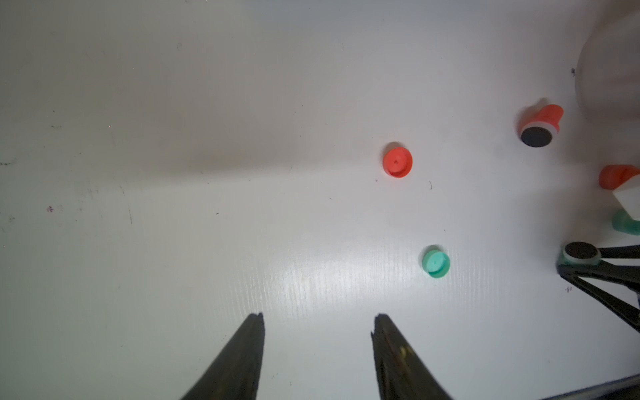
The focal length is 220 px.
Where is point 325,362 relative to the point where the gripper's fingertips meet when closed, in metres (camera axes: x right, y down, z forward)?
(0.007, 0.108, 0.135)

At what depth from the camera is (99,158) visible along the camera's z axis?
179mm

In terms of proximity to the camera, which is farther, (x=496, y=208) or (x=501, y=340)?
(x=501, y=340)

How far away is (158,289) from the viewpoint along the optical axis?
0.198 meters

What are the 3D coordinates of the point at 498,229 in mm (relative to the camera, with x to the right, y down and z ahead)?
(191, 30, 238)

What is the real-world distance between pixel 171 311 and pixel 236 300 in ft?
0.188

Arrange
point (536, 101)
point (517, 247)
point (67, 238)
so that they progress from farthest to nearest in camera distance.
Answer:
point (517, 247) > point (536, 101) > point (67, 238)

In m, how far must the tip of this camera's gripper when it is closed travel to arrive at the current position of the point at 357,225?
0.129

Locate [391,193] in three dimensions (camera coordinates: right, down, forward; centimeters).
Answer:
(7.0, -0.5, 21.6)

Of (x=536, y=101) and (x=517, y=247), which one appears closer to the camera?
(x=536, y=101)

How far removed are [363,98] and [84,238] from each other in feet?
0.859

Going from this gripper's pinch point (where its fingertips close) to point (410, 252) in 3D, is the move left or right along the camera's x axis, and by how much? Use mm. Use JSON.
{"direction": "right", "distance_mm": 93}

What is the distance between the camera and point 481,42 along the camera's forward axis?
20.8 centimetres

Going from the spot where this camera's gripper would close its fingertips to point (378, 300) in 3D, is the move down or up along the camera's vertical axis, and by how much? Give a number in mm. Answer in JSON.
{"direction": "down", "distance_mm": 47}

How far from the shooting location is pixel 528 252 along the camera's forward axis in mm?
247

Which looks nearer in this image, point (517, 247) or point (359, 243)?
point (359, 243)

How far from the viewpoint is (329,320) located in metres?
0.225

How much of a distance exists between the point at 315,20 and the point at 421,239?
212 mm

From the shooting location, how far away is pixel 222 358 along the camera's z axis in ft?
0.230

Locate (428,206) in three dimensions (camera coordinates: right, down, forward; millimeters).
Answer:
(110, 6, 223)

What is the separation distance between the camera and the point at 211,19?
17.6 centimetres

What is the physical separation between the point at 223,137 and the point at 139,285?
143 millimetres

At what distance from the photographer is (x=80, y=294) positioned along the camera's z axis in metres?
0.190

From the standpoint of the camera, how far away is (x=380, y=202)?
21.6 cm

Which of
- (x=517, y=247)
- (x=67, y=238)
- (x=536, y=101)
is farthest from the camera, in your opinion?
(x=517, y=247)

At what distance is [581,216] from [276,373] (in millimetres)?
370

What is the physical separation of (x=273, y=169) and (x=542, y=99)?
27.6 centimetres
